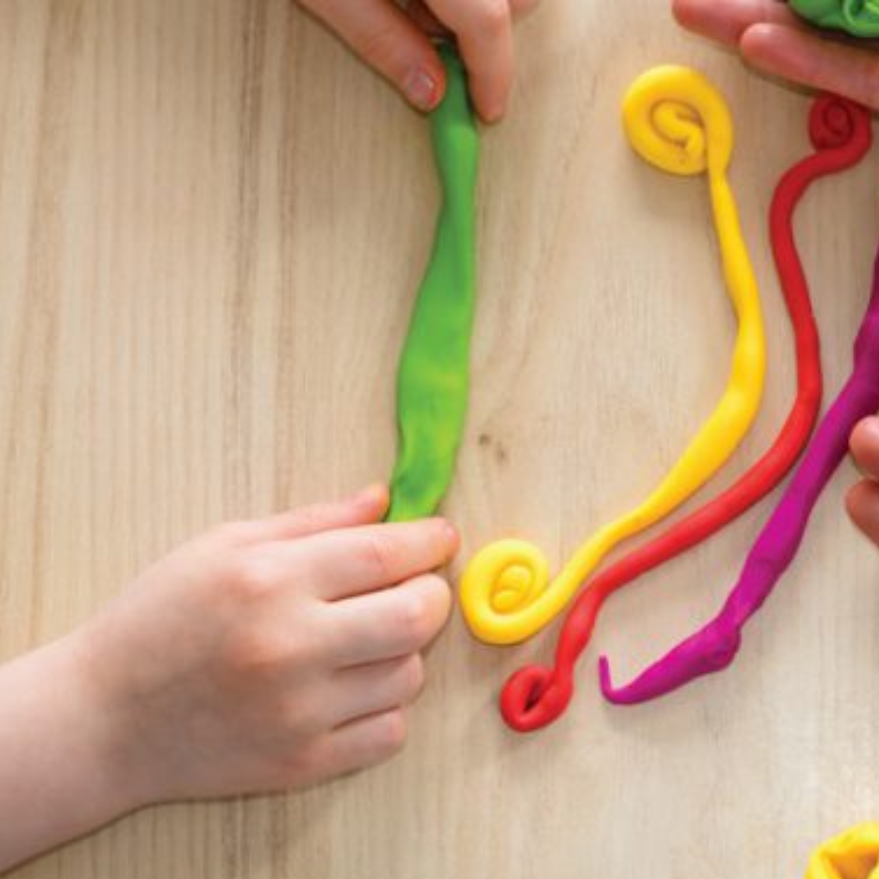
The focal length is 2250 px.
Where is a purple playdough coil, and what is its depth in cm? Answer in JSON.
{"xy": [821, 448], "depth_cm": 71.7}
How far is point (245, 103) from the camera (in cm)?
71.9
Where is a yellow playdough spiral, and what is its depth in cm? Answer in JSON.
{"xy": [677, 148], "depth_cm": 72.6}
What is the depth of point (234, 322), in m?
0.713
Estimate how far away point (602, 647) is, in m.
0.716
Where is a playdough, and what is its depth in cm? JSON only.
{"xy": [577, 630], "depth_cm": 70.9}
